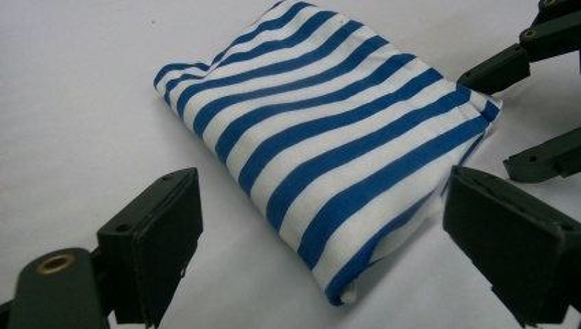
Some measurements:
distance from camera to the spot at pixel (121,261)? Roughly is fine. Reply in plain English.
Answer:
Looking through the camera, the spot at pixel (121,261) is about 61 millimeters away.
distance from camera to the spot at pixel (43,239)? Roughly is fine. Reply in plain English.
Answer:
Looking through the camera, the spot at pixel (43,239) is about 123 millimeters away.
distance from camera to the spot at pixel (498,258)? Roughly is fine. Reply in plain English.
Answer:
Looking through the camera, the spot at pixel (498,258) is about 74 millimeters away.
